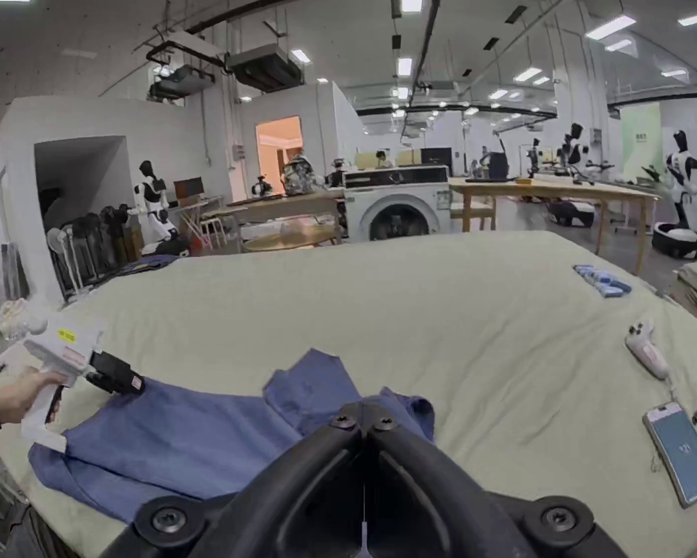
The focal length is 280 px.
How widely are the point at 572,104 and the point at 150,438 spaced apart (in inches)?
295.33

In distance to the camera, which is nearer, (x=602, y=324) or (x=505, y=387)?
(x=505, y=387)

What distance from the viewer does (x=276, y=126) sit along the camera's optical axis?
607.5 cm

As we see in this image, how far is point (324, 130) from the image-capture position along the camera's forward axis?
5.93m

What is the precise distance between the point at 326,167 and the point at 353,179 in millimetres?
5135

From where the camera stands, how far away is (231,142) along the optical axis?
18.893ft

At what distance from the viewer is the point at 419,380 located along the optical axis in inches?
14.90

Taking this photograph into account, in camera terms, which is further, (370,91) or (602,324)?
(370,91)

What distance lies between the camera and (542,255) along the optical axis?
765mm

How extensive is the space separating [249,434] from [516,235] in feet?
3.65

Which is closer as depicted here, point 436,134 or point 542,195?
point 542,195

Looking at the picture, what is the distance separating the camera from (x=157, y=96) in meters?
4.36

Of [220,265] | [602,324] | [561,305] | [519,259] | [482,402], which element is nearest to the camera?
[482,402]

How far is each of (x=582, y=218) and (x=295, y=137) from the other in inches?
242.57

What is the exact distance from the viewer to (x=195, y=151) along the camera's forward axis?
18.059 ft

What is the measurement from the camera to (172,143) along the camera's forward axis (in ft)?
15.90

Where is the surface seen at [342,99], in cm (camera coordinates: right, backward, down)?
(-20.7, -631.4, -459.1)

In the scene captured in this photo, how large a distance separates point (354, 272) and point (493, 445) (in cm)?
62.6

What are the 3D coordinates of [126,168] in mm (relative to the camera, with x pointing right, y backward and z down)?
(-4092, -3883, -2005)

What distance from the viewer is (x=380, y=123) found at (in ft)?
25.31

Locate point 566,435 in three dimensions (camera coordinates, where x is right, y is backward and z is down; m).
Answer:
(0.251, -0.227, 0.183)

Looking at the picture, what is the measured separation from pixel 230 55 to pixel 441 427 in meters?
7.20

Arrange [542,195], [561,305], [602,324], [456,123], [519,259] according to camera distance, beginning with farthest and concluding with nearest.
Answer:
[456,123], [542,195], [519,259], [561,305], [602,324]
